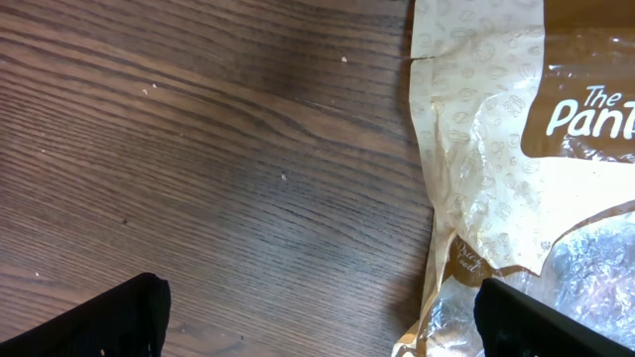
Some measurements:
1. How far should I advance the hand so its fingertips are level with the packet located at <523, 68> (cm)? A rough figure will do.
5 centimeters
2. Say the move that gets the fingers lined up with the packet located at <523, 68>. Answer in cm. A rough figure will do.
Right by 7 centimeters, up by 6 centimeters
